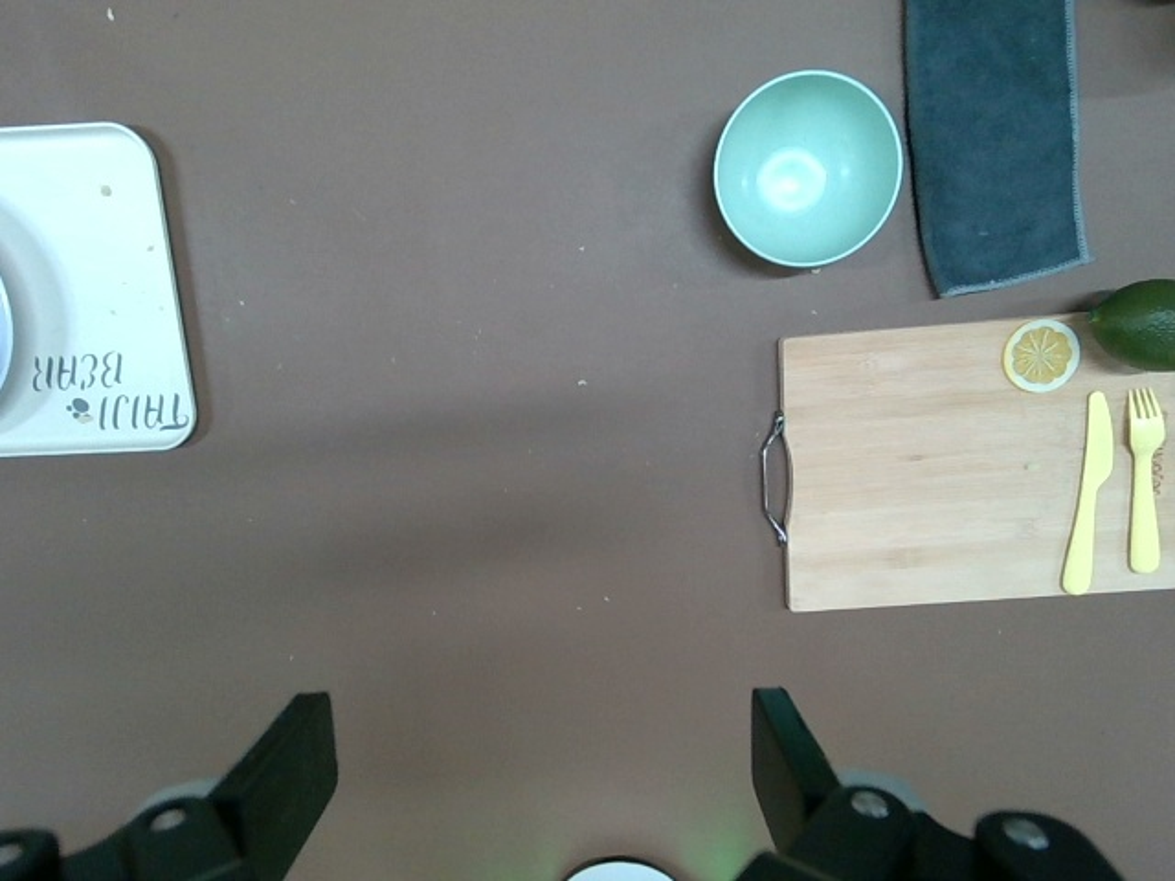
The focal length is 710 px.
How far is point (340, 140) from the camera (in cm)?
55.9
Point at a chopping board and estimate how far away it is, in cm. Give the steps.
Location: (937, 472)
Endpoints: (974, 323), (984, 598)
Apparent size = sqrt((984 - 974)**2 + (598 - 323)**2) = 275 px
Physical size ~ 23.5 cm
Depth = focal length * physical size / apparent size = 710 * 23.5 / 275 = 60.7 cm
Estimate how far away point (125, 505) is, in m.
0.627
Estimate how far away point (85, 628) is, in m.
0.654
